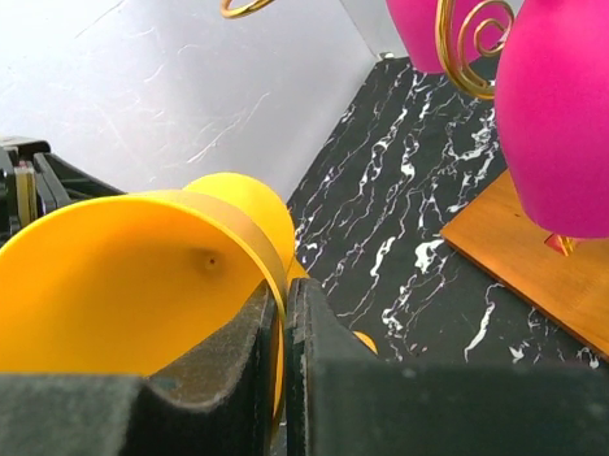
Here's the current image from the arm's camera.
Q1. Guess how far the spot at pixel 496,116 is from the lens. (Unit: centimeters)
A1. The depth is 23.2 cm.

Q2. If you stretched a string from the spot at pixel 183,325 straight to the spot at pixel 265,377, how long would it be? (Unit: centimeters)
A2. Around 8.6 cm, point to point.

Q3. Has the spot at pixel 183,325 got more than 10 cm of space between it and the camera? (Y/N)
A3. Y.

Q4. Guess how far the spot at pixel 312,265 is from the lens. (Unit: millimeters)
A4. About 618 mm.

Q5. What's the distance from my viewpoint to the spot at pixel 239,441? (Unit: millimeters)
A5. I'd say 72 mm.

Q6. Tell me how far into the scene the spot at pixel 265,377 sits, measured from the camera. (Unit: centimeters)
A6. I'd say 11.0 cm.

